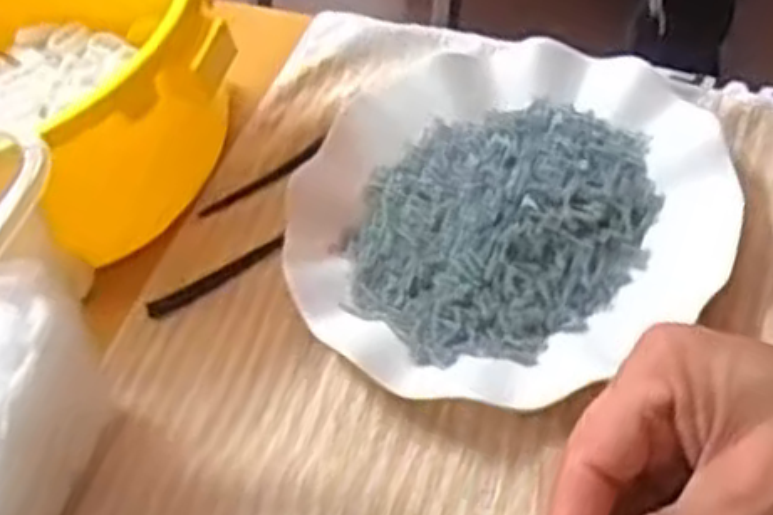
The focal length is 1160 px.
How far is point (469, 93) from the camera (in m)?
0.473
